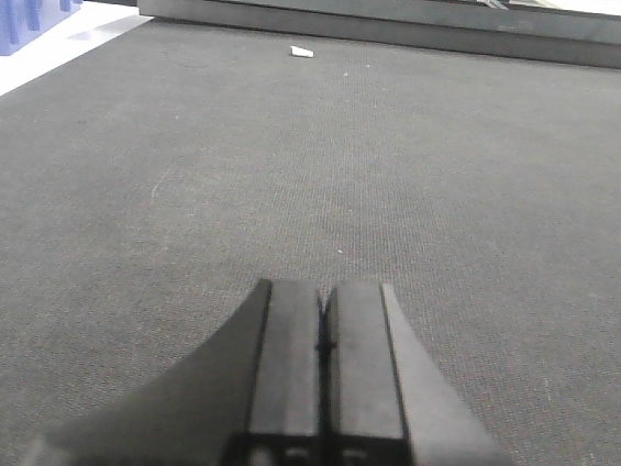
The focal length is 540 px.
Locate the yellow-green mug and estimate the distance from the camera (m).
no yellow-green mug visible
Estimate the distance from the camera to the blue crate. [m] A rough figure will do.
0.81 m
